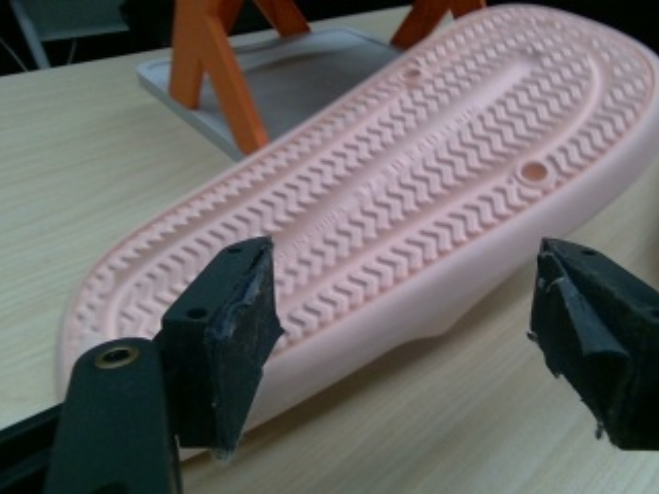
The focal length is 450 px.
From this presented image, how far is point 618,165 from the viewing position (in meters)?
0.148

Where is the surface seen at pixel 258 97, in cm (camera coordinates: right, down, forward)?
(-5.6, -11.8, 36.0)

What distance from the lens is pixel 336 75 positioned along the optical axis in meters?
0.399

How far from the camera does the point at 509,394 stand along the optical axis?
16.6 centimetres

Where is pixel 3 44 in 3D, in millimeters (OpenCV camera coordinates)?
(-1205, -753, 1762)

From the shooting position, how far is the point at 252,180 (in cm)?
17.9

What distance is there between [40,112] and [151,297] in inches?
11.42

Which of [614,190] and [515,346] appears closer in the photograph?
[614,190]

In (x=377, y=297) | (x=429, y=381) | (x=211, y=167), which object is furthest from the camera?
(x=211, y=167)

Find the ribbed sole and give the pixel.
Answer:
(417, 175)

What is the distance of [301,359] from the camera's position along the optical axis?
0.415 feet

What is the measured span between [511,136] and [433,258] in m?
0.060

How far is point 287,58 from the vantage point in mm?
431

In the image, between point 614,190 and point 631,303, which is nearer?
point 631,303

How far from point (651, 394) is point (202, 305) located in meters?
0.072

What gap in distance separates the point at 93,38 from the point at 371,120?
210.9 centimetres

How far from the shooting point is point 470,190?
0.154 meters

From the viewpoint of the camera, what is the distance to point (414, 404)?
16.5 cm
